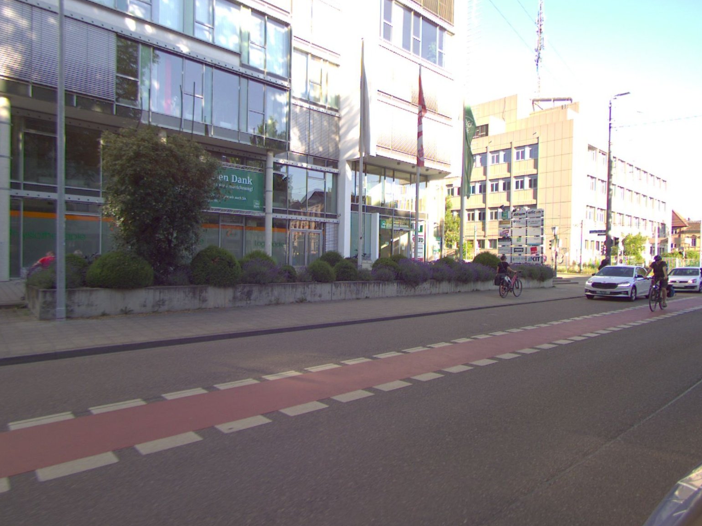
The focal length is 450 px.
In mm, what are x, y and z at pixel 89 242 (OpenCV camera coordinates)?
(-10883, -839, 18300)

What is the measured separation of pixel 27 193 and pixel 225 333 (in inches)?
517

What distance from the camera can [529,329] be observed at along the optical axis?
10294mm

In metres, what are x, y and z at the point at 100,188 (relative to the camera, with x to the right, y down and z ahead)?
(-6.19, -1.77, 10.85)

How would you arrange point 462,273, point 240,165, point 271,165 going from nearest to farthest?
point 462,273 → point 240,165 → point 271,165

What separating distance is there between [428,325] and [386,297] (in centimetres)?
510

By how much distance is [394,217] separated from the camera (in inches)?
1260

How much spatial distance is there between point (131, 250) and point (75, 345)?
154 inches

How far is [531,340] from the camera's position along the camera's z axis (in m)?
8.85

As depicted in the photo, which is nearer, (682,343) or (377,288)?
(682,343)

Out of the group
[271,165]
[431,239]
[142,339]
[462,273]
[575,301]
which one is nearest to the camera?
[142,339]

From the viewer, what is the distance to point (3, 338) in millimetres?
7585

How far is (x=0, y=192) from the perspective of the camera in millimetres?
15042

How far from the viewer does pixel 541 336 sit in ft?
30.8

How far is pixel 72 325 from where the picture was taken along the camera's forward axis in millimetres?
8910

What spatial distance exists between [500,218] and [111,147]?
21.6m

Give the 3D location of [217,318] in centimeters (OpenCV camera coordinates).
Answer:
(-314, 126, 1046)

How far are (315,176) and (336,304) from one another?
14.4 metres

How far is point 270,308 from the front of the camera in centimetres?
1231

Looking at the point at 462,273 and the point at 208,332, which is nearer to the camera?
the point at 208,332

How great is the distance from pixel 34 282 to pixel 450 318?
10.1 metres

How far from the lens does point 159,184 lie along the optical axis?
10767 mm

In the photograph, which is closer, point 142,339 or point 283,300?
point 142,339
